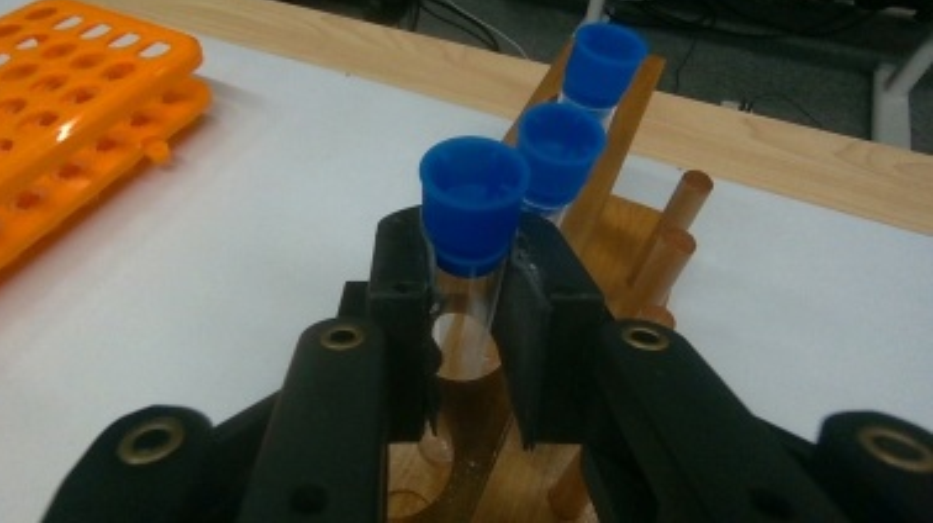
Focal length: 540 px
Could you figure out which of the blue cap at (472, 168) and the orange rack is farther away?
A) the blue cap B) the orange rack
B

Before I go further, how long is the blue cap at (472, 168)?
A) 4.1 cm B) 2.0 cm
B

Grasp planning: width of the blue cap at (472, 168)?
1.3 cm

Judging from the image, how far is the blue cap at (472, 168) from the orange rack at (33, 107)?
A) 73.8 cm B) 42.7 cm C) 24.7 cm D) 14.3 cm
C

